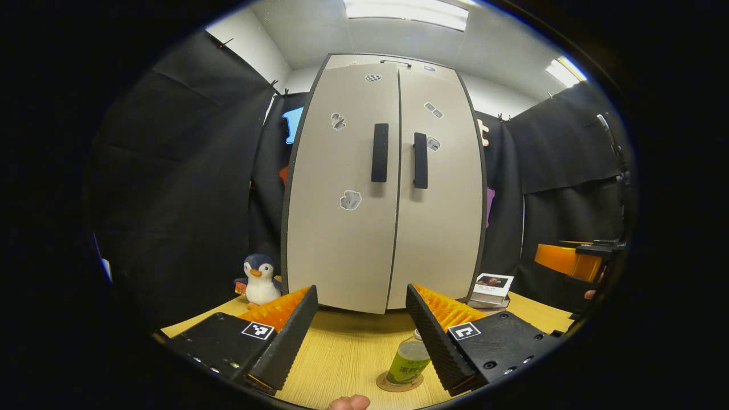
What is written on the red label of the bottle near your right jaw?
The label on that bottle is green, not red, and I can't read its writing clearly.
Work out whether the cabinet seen at <384, 188> or the spot at <289, 124> is the more distant one.
spot at <289, 124>
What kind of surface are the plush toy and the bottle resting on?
They are on a light, wood-grained tabletop.
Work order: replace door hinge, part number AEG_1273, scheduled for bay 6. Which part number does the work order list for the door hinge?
AEG_1273
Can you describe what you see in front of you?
A tall, pale two-door cabinet with dark handles and a few stickers stands on a light wooden surface, with dark cloth hanging around it. A plush penguin sits to its left, a small stack of books or boxes lies to its right, and a bottle with a green label stands on a round coaster in front. My two black and orange gripper jaws reach in from the bottom, and a bit of someone's finger shows at the lower edge.
how far away is the spot at <412, 74> from the camera in this shot
Use centimetres. Just the number.
42.7
